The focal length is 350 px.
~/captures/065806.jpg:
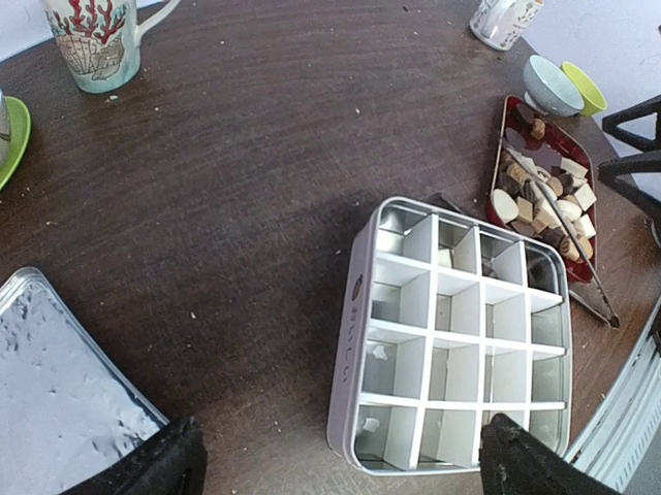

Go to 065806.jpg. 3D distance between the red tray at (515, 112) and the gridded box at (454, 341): 34.7 centimeters.
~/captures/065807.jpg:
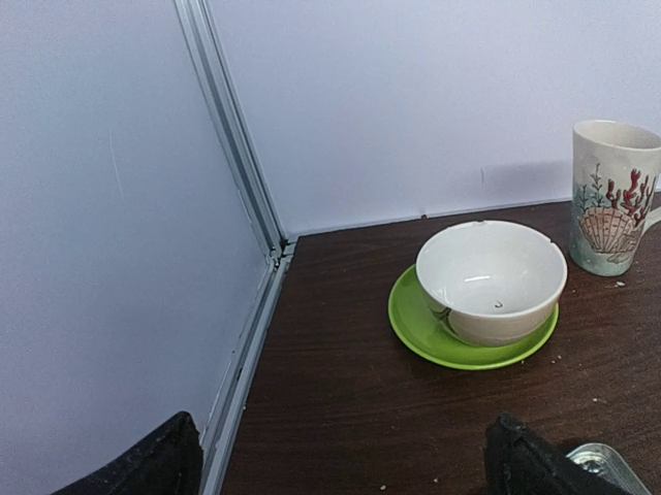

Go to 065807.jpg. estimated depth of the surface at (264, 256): 50.2 centimeters.
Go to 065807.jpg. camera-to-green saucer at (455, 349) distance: 25.6 centimeters.
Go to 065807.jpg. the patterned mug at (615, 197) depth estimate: 23.2 centimeters.
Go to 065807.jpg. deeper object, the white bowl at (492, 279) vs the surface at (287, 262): The surface at (287, 262).
